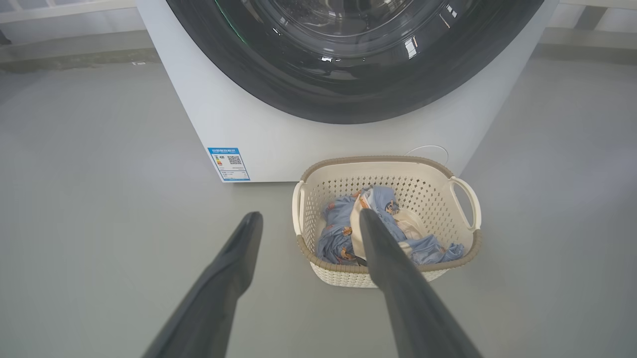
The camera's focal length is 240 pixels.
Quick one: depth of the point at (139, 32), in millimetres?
Approx. 1209 millimetres
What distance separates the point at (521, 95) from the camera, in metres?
Approx. 0.884 metres
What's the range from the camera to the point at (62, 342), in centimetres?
Approx. 41.4 centimetres
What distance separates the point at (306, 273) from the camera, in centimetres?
Approx. 48.8 centimetres
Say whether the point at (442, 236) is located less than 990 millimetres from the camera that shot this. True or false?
True
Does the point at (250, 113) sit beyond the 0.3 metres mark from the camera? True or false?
True
